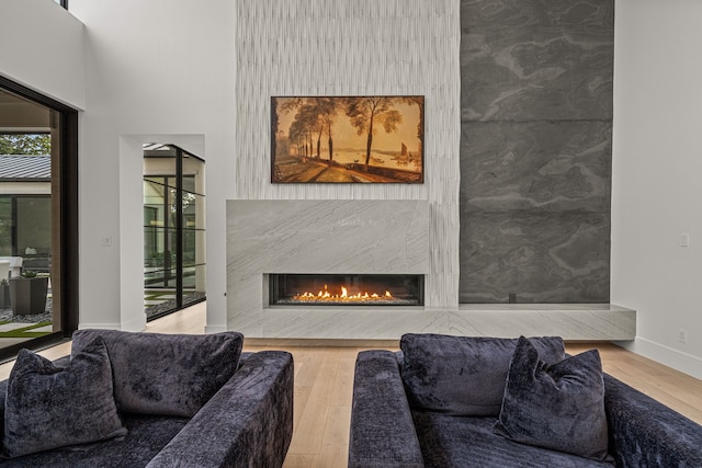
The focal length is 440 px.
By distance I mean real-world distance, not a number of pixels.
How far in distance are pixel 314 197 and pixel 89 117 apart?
104 inches

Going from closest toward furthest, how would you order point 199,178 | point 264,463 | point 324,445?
1. point 264,463
2. point 324,445
3. point 199,178

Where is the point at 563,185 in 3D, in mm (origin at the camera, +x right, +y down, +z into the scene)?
(2269, -516, 4715)

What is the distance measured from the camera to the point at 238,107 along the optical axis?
4633 mm

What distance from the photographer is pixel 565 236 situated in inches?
185

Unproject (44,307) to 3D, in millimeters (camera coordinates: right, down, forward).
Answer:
(-3139, 752, 4516)

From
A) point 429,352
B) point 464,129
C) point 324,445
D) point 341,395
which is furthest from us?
point 464,129

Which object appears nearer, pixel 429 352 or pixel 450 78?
pixel 429 352

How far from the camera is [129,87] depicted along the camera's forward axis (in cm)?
485

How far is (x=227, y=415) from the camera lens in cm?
142

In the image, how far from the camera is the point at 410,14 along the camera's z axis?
181 inches

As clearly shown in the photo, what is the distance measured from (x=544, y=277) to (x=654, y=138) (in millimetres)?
1663

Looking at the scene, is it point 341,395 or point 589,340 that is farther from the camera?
point 589,340

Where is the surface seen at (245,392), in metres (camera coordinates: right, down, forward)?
(-0.39, 0.58, 1.62)

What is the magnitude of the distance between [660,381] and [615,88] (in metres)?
2.96

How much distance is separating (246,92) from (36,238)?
2535 mm

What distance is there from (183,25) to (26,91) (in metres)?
1.68

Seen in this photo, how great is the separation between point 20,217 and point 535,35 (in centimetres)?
548

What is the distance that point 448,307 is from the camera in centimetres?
455

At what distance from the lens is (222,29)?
4820 millimetres

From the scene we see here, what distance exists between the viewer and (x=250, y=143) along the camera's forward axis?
15.2ft

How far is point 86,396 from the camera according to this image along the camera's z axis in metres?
1.59
